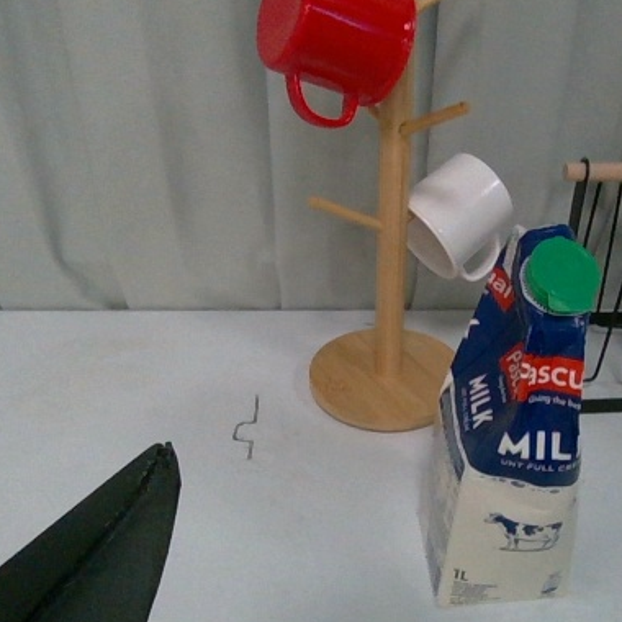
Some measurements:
Q: Hit the cup sideways toward the farthest side edge of the frame. Which way is that, left or right?
A: left
Q: Which vertical edge of the frame is the closest one to the cup, right or left?
A: right
